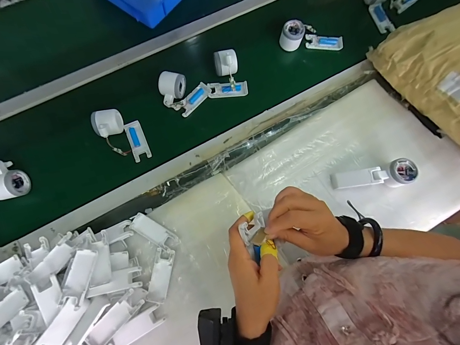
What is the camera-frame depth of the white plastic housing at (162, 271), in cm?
48.4
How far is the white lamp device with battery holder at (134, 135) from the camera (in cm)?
54.4
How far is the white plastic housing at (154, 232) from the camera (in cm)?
50.7
